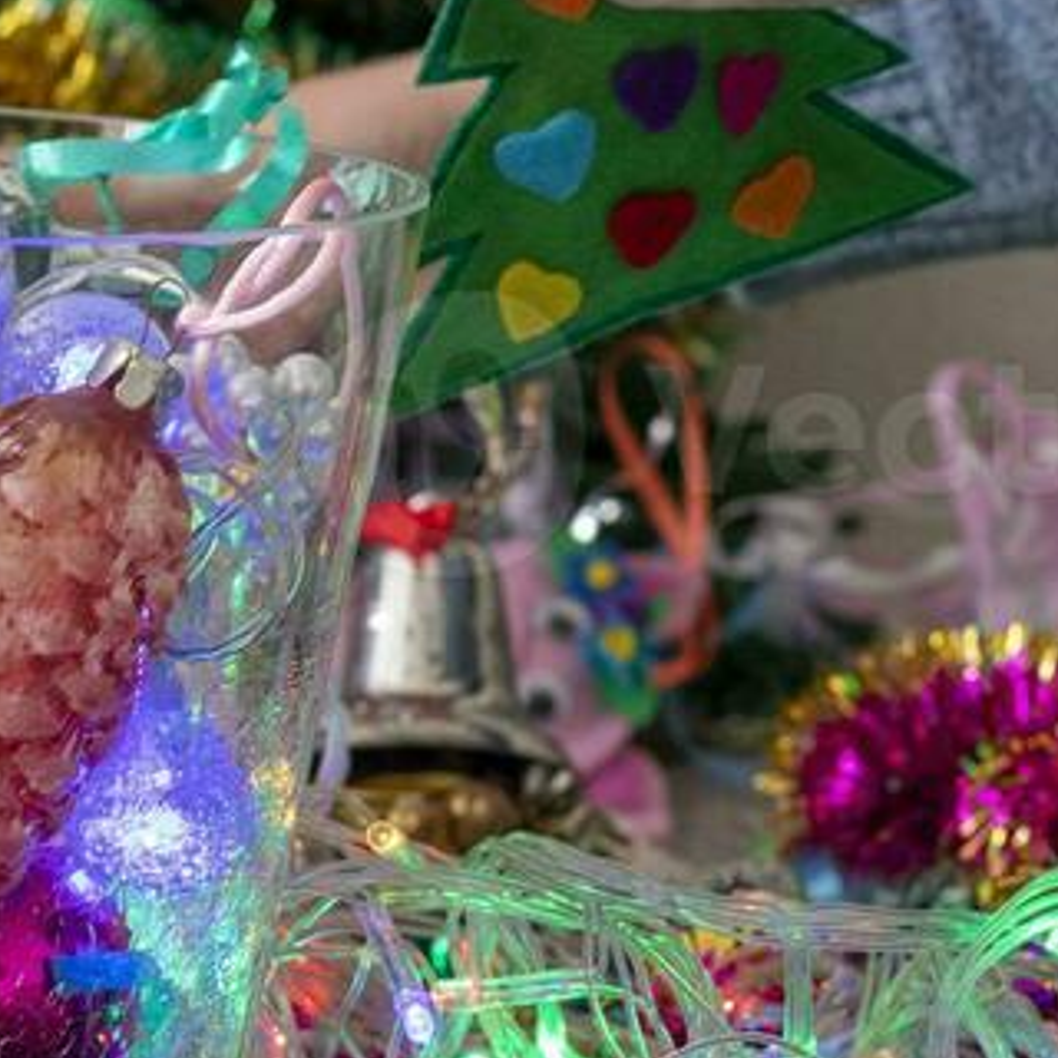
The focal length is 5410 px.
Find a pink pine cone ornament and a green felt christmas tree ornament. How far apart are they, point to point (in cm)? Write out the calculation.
Pink pine cone ornament: at (8, 646), depth ~ 76.3 cm
Green felt christmas tree ornament: at (633, 160), depth ~ 92.4 cm
Offset in the image plane ~ 12.9 cm
Depth offset = 92.4 - 76.3 = 16.1 cm
Total distance = sqrt(offset in the image plane**2 + depth offset**2) = sqrt(12.9**2 + 16.1**2) = 20.6 cm
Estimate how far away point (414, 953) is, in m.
0.909
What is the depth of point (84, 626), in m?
0.766
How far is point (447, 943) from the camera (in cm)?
89.9
